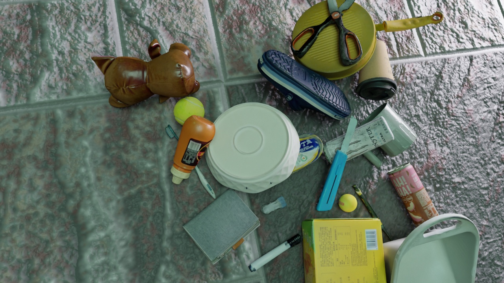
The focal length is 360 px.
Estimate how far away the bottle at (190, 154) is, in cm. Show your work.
Edges: (207, 119), (172, 182)
True size across the line of sight ≈ 14.9 cm
Size in the image = √((207 - 172)² + (182 - 119)²) = 72 px
Distance = focal length × true size / size in the image = 360 × 14.9 / 72 = 74.5 cm
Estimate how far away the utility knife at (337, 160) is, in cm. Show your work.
Edges: (355, 118), (323, 211)
True size across the line of sight ≈ 21.4 cm
Size in the image = √((355 - 323)² + (211 - 118)²) = 98 px
Distance = focal length × true size / size in the image = 360 × 21.4 / 98 = 78.6 cm
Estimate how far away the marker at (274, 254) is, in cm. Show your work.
Edges: (249, 269), (301, 236)
True size across the line of sight ≈ 13.1 cm
Size in the image = √((301 - 249)² + (269 - 236)²) = 62 px
Distance = focal length × true size / size in the image = 360 × 13.1 / 62 = 76.1 cm
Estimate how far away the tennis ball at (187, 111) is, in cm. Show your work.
Edges: (173, 115), (202, 104)
True size across the line of sight ≈ 6.6 cm
Size in the image = √((202 - 173)² + (115 - 104)²) = 31 px
Distance = focal length × true size / size in the image = 360 × 6.6 / 31 = 76.6 cm
